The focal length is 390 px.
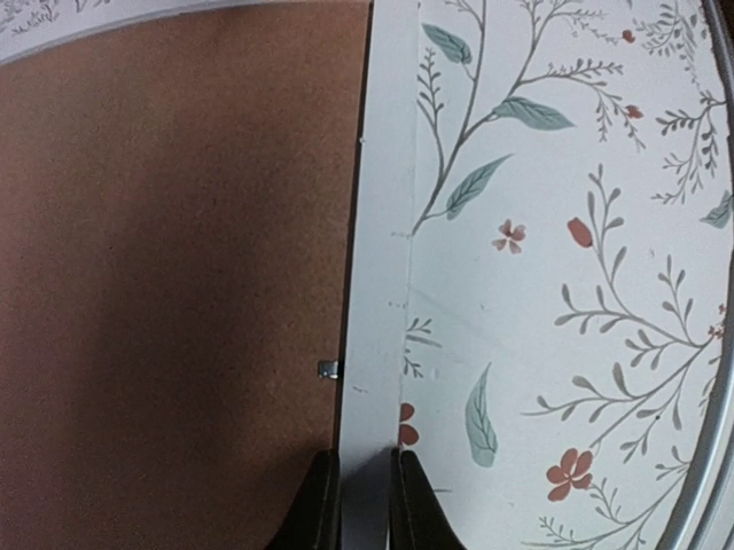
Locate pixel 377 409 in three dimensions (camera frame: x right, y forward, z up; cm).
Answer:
(0.4, 9.3, -3.5)

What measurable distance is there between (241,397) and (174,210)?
0.06 m

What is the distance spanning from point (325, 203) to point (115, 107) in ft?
0.30

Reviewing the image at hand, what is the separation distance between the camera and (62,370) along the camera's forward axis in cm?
10.4

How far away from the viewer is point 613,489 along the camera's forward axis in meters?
0.10

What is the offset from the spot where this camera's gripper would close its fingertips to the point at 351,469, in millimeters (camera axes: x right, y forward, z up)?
(-3, -4, 2)

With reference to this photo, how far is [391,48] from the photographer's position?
4.30 inches

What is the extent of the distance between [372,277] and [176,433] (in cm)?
7.5

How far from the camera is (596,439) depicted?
0.342 ft

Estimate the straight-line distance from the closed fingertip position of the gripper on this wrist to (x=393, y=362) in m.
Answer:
0.03

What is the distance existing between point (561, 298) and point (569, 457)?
0.05 meters

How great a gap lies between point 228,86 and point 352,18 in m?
0.05

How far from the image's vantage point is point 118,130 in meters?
0.12

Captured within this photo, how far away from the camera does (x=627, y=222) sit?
114mm

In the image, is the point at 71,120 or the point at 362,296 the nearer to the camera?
the point at 362,296

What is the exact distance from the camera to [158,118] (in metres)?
0.11

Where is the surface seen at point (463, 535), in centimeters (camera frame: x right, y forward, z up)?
(3.2, 10.2, -8.5)

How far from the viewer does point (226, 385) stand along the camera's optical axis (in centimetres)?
10.2

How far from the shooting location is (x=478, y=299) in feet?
0.37

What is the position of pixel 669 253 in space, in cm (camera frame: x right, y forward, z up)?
(11.0, 11.1, 0.6)

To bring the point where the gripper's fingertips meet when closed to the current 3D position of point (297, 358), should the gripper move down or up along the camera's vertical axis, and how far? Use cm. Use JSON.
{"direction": "up", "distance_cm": 2.8}

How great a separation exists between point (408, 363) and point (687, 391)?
4.21 inches

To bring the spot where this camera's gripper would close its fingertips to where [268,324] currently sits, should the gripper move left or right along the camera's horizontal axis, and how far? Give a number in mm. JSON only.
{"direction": "left", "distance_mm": 26}
